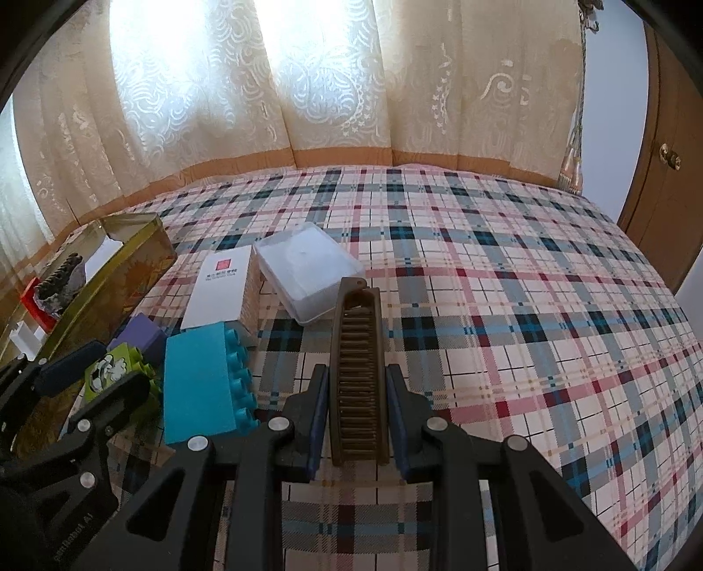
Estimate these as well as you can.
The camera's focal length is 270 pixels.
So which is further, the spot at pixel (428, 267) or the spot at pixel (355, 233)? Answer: The spot at pixel (355, 233).
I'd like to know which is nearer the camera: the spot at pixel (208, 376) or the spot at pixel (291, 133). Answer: The spot at pixel (208, 376).
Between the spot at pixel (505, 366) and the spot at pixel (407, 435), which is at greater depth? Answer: The spot at pixel (505, 366).
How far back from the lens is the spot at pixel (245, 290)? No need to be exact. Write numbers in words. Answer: One hundred fifty-eight millimetres.
